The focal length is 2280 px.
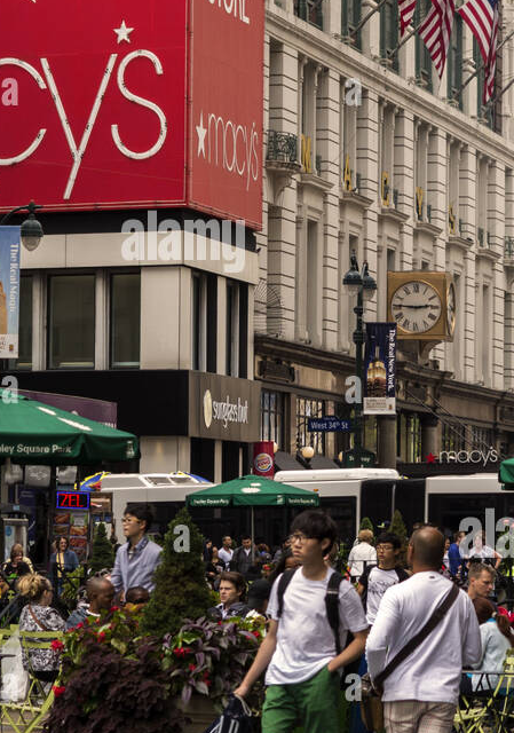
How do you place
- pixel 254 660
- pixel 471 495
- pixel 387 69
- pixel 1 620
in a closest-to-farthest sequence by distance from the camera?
pixel 254 660
pixel 1 620
pixel 471 495
pixel 387 69

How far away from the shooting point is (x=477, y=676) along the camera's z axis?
19.0 meters

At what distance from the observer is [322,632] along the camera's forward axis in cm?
1328

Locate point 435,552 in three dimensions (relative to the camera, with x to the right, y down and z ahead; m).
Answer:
(0.97, 1.01, 12.53)

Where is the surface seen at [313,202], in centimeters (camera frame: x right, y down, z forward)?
(158, -462, 6422)

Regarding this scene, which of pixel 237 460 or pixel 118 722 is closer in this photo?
pixel 118 722

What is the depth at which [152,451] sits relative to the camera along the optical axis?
55.1 meters

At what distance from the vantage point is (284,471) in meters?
55.0

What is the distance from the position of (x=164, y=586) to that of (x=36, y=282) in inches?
1640

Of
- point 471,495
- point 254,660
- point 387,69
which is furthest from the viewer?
point 387,69

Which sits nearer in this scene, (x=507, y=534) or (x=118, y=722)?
(x=118, y=722)

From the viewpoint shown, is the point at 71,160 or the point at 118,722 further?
the point at 71,160

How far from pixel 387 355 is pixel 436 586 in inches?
1952

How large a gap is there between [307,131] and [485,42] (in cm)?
731

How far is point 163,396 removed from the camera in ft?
180

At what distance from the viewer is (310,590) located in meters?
13.3

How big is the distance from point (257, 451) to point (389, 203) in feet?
46.5

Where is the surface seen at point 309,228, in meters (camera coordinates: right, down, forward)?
(1.49, -3.91, 64.74)

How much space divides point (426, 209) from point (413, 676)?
208ft

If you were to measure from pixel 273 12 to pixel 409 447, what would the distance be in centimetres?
1791

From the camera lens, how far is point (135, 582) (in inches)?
922

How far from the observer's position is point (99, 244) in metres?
55.5

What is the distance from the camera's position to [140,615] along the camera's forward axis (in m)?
15.5
